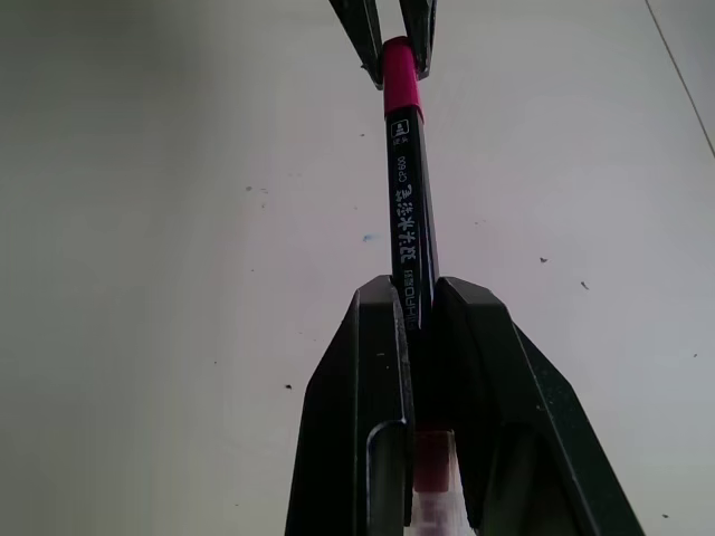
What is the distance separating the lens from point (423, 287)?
0.296ft

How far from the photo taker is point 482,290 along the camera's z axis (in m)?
0.08

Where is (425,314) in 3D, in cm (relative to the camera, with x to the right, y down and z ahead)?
(1.5, 0.9, 8.8)

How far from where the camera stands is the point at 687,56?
0.29 m

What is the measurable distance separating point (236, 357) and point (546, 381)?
0.13 meters

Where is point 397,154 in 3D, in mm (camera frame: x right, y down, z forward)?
(11, -27, 106)

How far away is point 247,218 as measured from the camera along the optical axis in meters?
0.19

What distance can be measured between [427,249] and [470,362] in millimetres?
32

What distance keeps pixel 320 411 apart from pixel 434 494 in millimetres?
30

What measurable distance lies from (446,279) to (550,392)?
32 mm

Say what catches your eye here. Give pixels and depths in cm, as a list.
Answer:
- marker (407, 212): 9.9 cm

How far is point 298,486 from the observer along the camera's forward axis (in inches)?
2.16

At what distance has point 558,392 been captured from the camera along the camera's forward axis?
0.204 ft

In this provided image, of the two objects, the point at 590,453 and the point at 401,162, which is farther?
the point at 401,162

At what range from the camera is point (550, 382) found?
63 mm

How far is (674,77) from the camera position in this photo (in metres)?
0.28

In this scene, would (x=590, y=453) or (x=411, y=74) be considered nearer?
(x=590, y=453)
